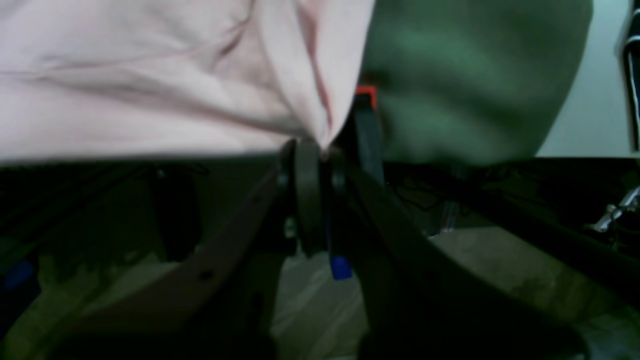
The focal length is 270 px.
Need depth of the point at (149,90) from the camera. (in m) Leave out the unit.
0.129

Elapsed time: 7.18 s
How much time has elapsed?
7.18 s

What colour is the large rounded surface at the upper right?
It is dark green.

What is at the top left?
A pale pink cloth

Who is nearer to the camera, the spot at pixel (171,97) or the spot at pixel (563,39)?
spot at pixel (171,97)

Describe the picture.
A blurry close-up shows dark gripper jaws at a bunched pale pink cloth, with a dark green surface beside it and a dim grey floor below.

